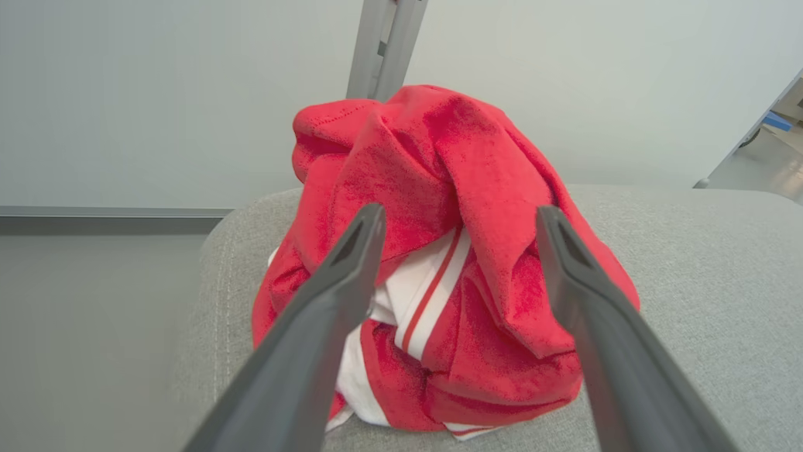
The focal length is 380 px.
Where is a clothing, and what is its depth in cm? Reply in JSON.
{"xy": [458, 364], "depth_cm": 16.8}
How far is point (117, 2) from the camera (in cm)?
40.8
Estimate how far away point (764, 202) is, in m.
0.677
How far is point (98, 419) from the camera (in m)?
0.418
